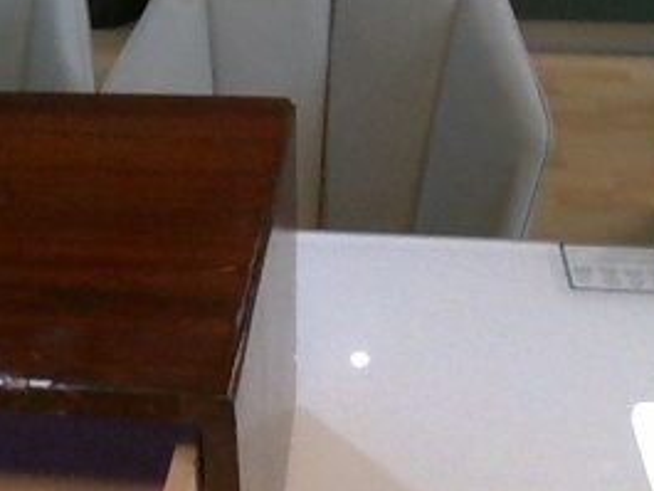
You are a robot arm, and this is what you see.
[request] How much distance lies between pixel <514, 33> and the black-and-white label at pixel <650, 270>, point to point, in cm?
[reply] about 37.2 cm
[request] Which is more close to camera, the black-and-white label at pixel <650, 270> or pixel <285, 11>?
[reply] the black-and-white label at pixel <650, 270>
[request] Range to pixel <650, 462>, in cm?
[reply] about 63.7 cm
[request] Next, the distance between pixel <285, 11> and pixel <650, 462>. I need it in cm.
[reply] about 72.3 cm
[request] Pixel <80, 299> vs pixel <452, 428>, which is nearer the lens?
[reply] pixel <80, 299>
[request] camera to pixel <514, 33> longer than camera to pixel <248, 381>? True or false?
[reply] true
